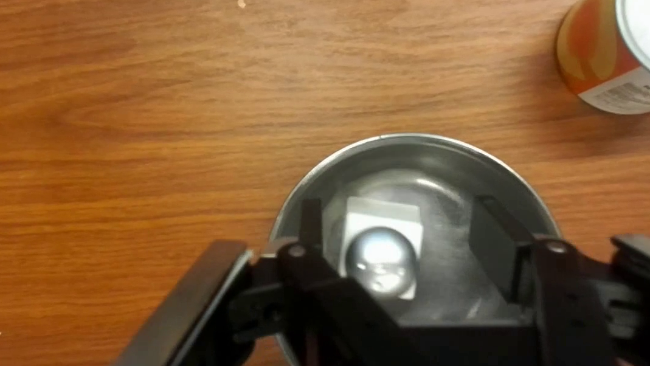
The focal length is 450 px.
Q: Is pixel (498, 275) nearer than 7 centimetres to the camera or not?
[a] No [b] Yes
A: a
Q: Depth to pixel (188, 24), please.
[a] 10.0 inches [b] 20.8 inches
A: a
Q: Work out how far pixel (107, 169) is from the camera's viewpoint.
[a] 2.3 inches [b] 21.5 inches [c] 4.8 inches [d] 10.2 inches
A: d
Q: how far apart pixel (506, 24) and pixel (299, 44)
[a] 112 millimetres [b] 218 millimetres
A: a
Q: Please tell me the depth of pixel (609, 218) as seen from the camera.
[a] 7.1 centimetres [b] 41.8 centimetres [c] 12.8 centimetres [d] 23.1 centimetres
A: d
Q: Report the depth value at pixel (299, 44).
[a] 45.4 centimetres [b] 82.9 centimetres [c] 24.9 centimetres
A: c
